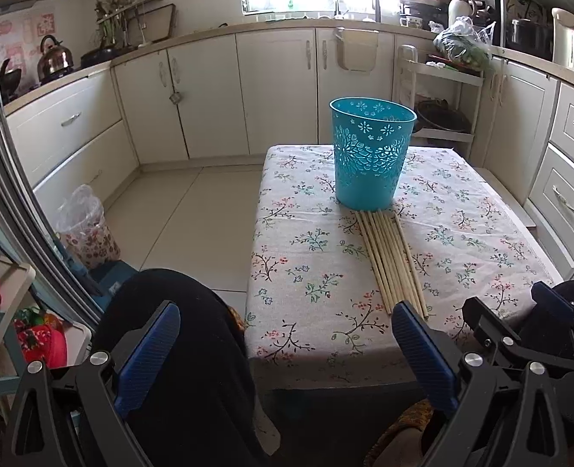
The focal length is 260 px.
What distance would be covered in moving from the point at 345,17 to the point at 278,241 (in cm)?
161.2

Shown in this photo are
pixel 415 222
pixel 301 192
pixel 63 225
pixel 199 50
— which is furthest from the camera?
pixel 199 50

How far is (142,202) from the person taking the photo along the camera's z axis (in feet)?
4.139

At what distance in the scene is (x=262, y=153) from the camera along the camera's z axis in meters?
1.398

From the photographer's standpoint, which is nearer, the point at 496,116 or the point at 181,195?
the point at 496,116

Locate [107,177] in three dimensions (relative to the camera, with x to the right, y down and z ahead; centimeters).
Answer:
(-98.0, -30.3, 117.3)

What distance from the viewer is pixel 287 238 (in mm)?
369

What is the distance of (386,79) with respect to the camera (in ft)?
3.444

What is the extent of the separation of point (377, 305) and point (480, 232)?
0.246 metres

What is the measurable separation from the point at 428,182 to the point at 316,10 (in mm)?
1540

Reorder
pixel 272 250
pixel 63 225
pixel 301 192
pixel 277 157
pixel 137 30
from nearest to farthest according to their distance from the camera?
pixel 272 250 → pixel 301 192 → pixel 277 157 → pixel 63 225 → pixel 137 30

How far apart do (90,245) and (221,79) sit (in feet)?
3.176

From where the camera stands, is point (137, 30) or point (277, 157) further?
point (137, 30)

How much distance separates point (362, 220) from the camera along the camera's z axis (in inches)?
15.62

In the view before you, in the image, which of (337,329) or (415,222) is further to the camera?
(415,222)

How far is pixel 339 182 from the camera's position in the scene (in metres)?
0.412

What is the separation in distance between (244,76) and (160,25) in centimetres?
88.8

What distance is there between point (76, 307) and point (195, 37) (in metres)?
1.233

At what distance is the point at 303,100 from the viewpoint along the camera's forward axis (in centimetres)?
117.5

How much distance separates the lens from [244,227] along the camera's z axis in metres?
1.065

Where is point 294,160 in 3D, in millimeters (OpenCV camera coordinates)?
(17, -155, 548)

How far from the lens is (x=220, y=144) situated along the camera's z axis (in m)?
1.369

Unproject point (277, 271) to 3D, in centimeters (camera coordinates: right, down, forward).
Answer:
(-1.2, 4.7, 32.5)
